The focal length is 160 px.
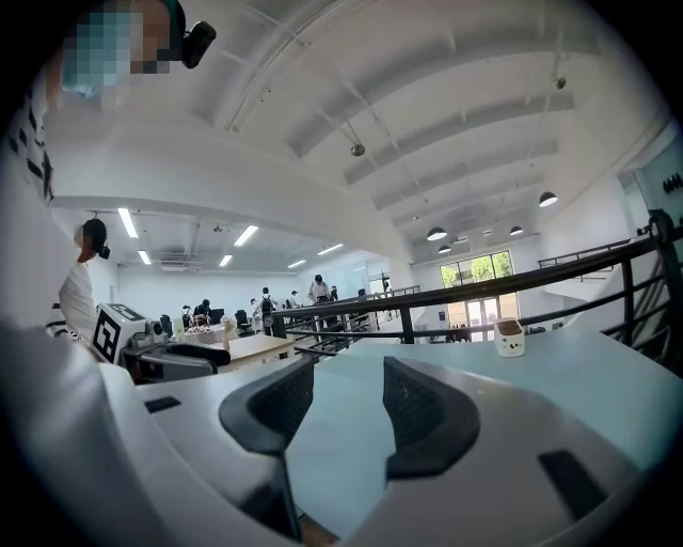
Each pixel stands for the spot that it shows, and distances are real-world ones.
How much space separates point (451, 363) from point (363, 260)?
5.297 metres

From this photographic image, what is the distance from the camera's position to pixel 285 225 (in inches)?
88.92

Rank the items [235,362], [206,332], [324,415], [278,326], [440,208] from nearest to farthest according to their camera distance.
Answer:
[324,415], [235,362], [278,326], [206,332], [440,208]

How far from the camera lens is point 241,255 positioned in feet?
17.463

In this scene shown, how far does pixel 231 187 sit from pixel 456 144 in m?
4.387

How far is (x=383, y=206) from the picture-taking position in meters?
4.713

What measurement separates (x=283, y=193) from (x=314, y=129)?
1303 mm

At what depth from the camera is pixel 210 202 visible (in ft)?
4.555

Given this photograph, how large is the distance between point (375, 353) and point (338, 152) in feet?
11.499

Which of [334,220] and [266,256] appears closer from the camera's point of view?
[334,220]

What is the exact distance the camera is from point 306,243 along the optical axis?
5.734 m

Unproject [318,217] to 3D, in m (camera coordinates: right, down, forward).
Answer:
(-0.459, -1.064, 2.802)

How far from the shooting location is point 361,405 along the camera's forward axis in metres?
0.392

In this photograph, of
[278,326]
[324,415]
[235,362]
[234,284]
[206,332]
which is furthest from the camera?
[234,284]

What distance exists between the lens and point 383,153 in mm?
2993

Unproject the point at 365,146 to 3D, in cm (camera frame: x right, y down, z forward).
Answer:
(43.6, -261.8, 274.0)

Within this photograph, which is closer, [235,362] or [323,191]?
[235,362]

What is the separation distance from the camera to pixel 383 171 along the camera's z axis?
3.502 metres

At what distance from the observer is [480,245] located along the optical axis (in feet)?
15.800

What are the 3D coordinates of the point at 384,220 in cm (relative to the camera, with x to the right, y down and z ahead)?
(140.3, -191.1, 529.4)

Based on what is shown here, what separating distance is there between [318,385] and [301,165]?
3.288m

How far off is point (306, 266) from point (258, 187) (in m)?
4.141

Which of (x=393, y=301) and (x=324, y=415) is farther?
(x=393, y=301)
